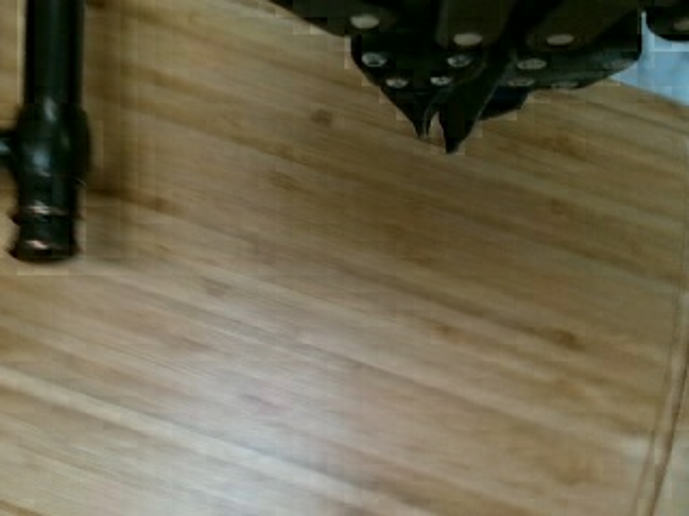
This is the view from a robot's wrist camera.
1. Checking: how far is the surface at column 263, row 160 from the surface at column 672, row 224?
A: 8 inches B: 5 inches C: 24 inches D: 14 inches
A
2. Say the depth of the surface at column 644, row 89.
A: 8 inches B: 14 inches C: 3 inches D: 5 inches
B
3. 7.5 inches — is the surface at column 263, row 160 closer than that to the camera?
A: Yes B: No
B
4. Work out how far the surface at column 644, row 89 is from the surface at column 263, row 99.
A: 8 inches B: 2 inches C: 4 inches D: 5 inches
A
